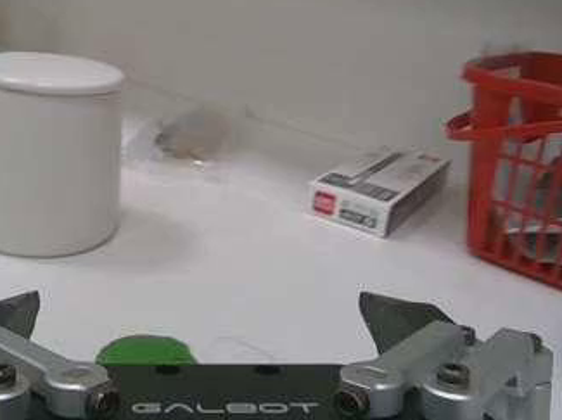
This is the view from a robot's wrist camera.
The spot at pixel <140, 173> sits 19.6 inches from the camera.
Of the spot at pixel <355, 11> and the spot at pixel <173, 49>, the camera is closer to the spot at pixel <355, 11>.
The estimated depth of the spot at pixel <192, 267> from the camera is 14.8 inches.
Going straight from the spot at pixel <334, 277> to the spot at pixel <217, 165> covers 6.3 inches.
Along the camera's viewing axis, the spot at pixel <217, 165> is 20.2 inches out.
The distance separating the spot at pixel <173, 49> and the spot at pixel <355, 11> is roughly 8.6 inches.
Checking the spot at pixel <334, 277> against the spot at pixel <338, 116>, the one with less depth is the spot at pixel <334, 277>.
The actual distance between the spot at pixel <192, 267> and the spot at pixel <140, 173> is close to 5.8 inches.
